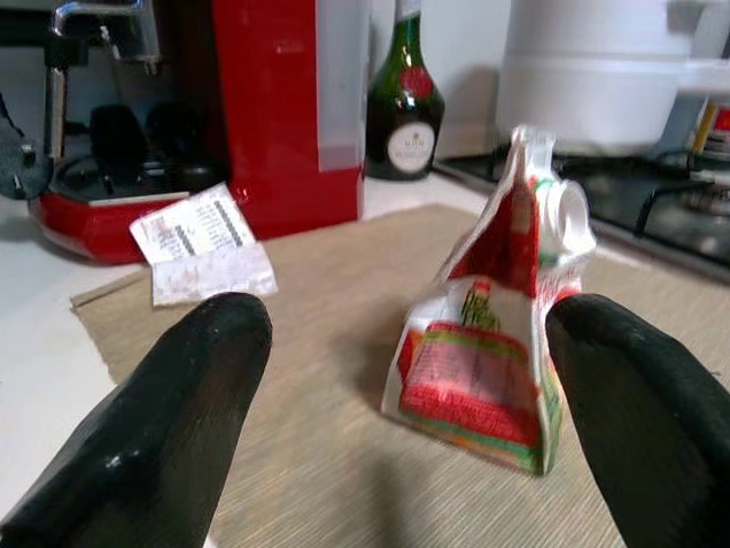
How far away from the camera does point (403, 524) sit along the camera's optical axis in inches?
6.29

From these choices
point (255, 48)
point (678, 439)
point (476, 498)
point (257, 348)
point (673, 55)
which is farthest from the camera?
point (673, 55)

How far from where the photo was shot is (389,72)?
0.520m

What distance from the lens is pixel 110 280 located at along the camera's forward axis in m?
0.316

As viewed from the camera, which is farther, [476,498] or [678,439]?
[476,498]

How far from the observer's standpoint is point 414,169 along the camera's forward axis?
0.550m

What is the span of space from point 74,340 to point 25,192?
14.6 cm

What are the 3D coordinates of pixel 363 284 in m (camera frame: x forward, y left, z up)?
(0.315, 0.001, -0.007)

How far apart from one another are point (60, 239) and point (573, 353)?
355 millimetres

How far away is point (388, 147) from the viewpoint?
1.754ft

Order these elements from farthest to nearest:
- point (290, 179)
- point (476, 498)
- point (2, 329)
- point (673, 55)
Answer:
point (673, 55), point (290, 179), point (2, 329), point (476, 498)

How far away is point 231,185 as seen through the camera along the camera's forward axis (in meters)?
0.359

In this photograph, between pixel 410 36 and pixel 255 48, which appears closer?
pixel 255 48

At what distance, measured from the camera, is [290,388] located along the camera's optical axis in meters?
0.219

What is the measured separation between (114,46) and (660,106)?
521mm

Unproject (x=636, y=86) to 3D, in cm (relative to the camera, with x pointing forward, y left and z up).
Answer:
(46.8, -27.4, 18.9)

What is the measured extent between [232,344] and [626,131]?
53.0 cm

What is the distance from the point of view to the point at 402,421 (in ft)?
0.648

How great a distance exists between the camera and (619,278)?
1.102 ft

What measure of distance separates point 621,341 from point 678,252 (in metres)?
0.343

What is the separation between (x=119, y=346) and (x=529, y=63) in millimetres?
476

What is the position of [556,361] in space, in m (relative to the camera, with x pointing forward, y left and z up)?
(0.100, -0.041, -0.019)

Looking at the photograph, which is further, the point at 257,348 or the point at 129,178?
the point at 129,178
